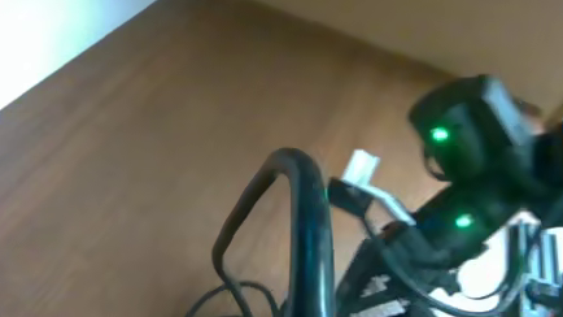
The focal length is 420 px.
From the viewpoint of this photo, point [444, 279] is 0.31 m away.
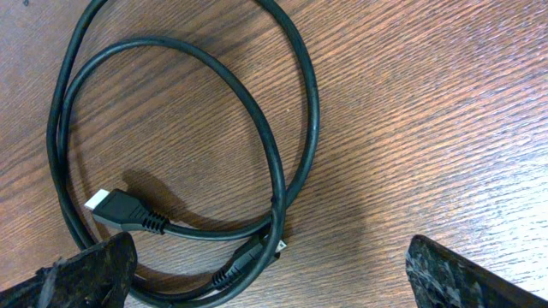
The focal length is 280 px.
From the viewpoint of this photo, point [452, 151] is 0.11 m away.
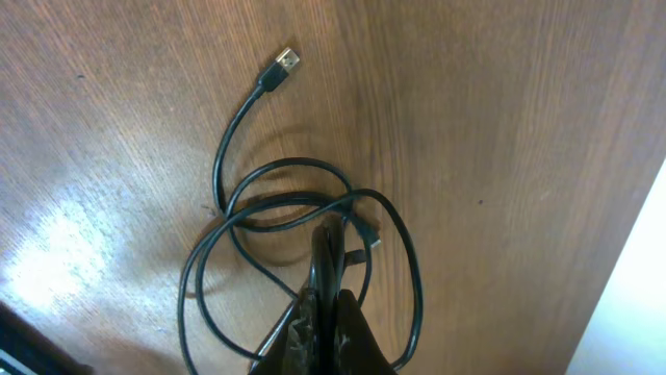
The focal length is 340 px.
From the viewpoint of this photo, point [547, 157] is 0.38 m away.
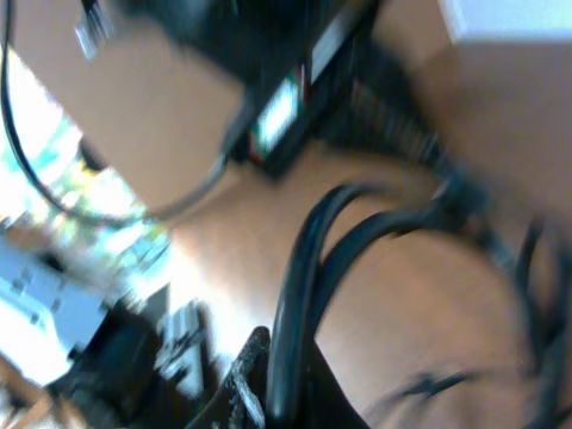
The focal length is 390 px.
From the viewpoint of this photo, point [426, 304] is 0.39 m away.
